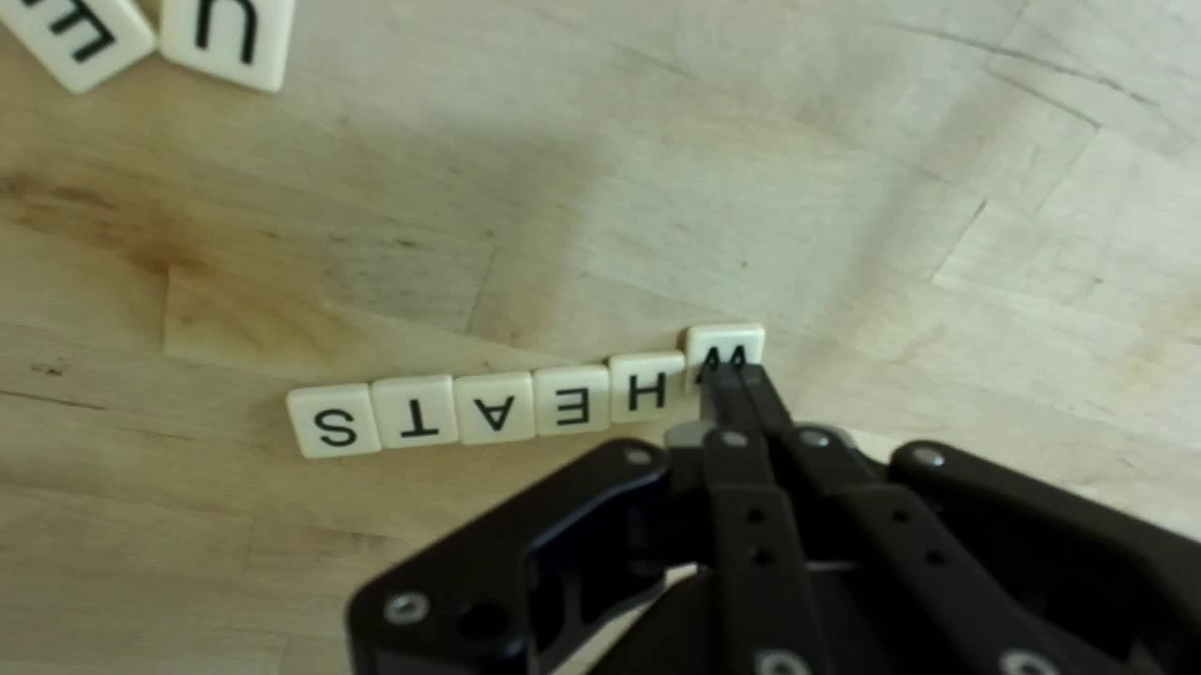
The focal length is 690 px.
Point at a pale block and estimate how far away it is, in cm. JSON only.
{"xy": [410, 399], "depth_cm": 16.2}
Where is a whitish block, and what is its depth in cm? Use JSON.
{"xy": [89, 36], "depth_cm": 11.3}
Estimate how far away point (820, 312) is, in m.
0.171
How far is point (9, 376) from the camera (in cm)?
14.7
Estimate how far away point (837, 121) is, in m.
0.144
